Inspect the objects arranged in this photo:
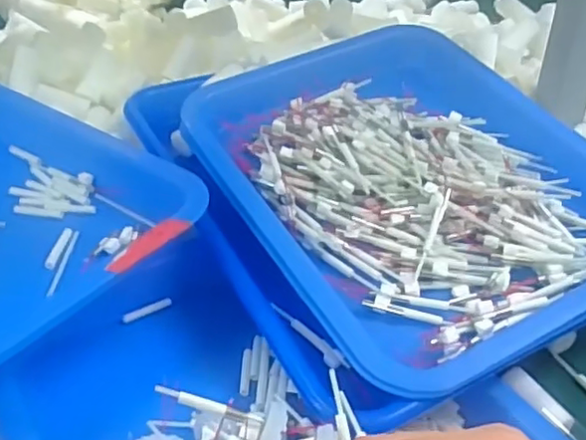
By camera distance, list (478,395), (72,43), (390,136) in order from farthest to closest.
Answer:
(72,43) → (390,136) → (478,395)

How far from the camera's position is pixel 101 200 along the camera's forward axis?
41.1cm

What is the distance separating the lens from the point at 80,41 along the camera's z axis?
1.760 ft

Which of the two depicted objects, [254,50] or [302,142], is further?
[254,50]

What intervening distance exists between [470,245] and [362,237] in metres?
0.065

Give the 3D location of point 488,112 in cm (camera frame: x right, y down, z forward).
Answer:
(14.5, -7.9, 46.4)

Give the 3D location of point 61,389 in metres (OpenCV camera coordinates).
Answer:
(-0.118, 0.087, 0.334)

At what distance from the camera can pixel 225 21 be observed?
1.841ft

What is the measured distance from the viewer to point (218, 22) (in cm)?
56.0

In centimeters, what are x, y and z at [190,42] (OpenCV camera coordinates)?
(-8.7, -15.2, 55.1)

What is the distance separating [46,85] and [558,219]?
0.394m

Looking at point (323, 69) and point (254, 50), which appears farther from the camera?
point (254, 50)

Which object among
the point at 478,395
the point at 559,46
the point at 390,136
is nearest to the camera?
the point at 478,395

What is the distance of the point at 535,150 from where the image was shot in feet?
1.443

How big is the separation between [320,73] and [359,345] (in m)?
0.244

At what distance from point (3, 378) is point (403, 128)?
0.271 metres

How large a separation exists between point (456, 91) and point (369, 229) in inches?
6.31

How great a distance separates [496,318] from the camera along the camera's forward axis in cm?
33.1

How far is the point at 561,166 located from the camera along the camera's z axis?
42.6 cm

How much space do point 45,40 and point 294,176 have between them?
265 millimetres

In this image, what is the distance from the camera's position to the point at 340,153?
406mm

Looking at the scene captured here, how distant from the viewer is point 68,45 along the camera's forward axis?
0.531 meters

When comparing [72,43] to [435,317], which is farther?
[72,43]
